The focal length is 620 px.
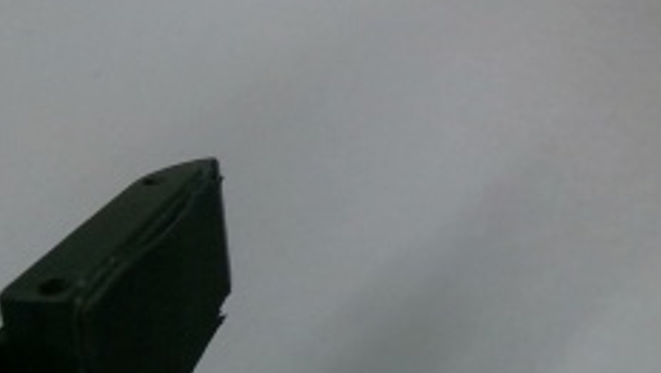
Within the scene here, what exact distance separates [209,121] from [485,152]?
8.6cm

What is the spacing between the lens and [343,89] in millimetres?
200

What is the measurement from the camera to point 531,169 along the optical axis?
0.18 m

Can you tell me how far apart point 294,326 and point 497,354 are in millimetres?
52

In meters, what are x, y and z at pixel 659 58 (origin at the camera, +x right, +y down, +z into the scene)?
(0.111, -0.043, 0.194)

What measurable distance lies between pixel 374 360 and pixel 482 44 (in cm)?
11.1

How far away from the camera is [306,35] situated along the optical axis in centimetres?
21.4

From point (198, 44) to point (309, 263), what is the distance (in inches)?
3.59

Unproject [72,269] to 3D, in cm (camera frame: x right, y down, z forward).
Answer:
(-2.7, 0.9, 7.0)

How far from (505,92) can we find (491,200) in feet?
0.13

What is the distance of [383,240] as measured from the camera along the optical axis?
0.17m

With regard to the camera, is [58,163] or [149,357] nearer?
[149,357]

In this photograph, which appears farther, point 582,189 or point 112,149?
point 112,149

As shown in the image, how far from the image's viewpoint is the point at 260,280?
0.559 ft

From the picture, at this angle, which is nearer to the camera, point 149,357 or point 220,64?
point 149,357

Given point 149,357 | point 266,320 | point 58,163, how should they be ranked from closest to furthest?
point 149,357, point 266,320, point 58,163

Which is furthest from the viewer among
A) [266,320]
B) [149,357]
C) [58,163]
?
[58,163]

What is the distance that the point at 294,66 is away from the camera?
0.679ft

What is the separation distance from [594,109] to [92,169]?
0.506ft

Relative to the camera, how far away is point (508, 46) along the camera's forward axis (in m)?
0.20

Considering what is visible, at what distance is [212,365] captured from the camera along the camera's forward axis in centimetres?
16.1

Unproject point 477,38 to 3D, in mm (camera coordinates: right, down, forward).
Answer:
(51, -51, 206)

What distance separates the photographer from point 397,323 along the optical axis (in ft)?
0.53
